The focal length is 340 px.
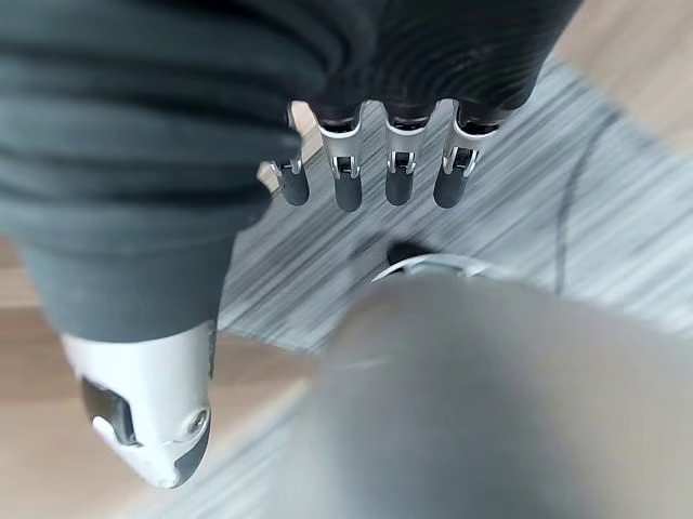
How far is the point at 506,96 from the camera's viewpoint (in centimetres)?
9.1

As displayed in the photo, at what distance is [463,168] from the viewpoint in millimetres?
156

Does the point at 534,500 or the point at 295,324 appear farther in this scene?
the point at 295,324

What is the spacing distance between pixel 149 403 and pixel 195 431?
2.3 cm

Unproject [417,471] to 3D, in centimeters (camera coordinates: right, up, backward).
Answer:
(3.1, -6.9, -12.1)

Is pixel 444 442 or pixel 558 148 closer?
pixel 444 442

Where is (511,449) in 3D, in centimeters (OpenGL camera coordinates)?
(6.2, -5.9, -11.7)

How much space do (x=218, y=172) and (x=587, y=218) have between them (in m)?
0.669

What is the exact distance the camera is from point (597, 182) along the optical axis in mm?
555

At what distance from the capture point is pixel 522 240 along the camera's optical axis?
0.579m

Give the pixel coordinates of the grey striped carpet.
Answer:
[488, 249]

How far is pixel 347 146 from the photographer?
151 mm

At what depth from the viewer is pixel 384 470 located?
4.94 inches

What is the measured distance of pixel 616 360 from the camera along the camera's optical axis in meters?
0.141

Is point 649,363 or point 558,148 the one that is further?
point 558,148

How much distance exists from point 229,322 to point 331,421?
581mm

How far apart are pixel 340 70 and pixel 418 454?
12.4 cm

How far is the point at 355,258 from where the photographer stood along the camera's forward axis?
640 mm
